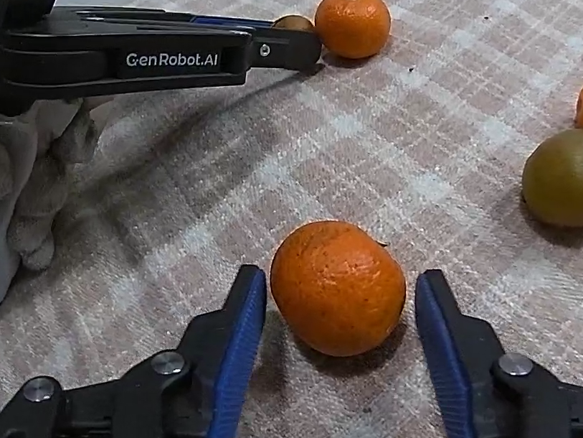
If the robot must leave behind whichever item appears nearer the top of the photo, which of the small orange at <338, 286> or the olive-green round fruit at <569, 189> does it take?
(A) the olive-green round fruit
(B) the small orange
B
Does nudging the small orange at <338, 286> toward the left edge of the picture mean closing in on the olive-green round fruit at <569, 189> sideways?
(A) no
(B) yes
A
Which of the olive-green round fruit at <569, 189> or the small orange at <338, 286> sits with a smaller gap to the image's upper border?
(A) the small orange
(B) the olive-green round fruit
B
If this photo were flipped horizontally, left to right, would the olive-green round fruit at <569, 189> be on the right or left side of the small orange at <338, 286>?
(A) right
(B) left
B
